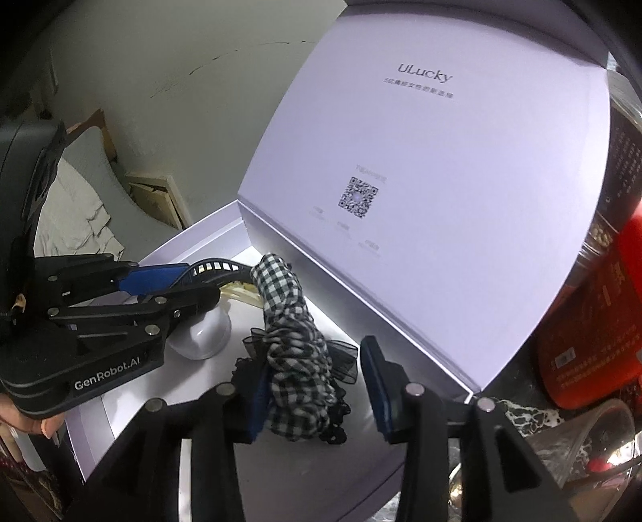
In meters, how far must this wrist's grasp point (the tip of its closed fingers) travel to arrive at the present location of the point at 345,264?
0.047

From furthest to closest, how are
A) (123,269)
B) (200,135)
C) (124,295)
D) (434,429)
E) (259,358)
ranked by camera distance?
(200,135) → (124,295) → (123,269) → (259,358) → (434,429)

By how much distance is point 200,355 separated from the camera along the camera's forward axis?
0.158m

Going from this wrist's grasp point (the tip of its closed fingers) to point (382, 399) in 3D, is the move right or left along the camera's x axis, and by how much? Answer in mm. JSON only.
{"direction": "right", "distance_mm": 21}

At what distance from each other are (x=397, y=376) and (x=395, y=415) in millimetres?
19

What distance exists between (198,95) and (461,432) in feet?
1.868

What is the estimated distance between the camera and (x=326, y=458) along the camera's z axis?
127mm

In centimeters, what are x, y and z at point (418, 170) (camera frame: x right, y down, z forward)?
(5.0, -5.4, 10.8)

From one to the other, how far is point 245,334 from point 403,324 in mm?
121

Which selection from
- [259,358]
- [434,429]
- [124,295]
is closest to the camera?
[434,429]

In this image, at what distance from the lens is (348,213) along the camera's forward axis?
135mm

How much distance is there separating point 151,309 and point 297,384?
0.078m

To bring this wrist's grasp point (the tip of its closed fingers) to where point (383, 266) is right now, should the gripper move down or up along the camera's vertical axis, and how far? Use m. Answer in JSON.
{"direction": "up", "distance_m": 0.042}

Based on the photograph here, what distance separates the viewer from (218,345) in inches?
6.48

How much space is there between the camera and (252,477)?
0.119m

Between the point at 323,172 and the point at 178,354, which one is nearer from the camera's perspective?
the point at 323,172

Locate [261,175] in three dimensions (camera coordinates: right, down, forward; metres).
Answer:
(-0.046, -0.081, 0.180)

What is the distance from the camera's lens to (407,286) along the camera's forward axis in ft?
0.382

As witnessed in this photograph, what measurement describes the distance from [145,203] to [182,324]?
0.881 meters

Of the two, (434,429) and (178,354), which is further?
(178,354)

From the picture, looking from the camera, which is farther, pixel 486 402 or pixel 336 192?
pixel 336 192

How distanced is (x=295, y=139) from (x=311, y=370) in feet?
0.492

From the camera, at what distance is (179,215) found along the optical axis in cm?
70.6

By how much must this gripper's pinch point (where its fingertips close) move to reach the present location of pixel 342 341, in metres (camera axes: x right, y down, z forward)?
(0.016, 0.009, 0.046)

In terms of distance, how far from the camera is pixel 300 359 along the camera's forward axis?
0.100 m

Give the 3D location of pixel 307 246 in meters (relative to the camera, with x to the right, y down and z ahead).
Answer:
(-0.007, -0.020, 0.154)

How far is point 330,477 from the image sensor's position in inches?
4.68
